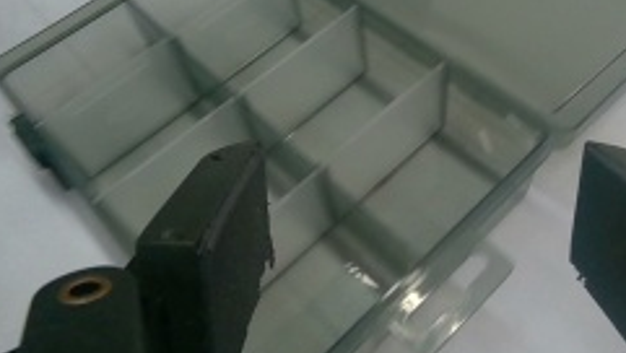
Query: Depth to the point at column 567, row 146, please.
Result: I'd say 22.7 cm.
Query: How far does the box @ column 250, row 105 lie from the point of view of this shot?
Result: I'd say 21.8 cm.
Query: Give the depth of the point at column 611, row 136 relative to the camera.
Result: Approximately 22.5 cm.
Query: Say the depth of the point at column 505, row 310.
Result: About 19.9 cm from the camera.
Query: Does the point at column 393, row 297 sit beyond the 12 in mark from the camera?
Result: No.
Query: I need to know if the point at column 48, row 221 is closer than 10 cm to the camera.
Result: No.
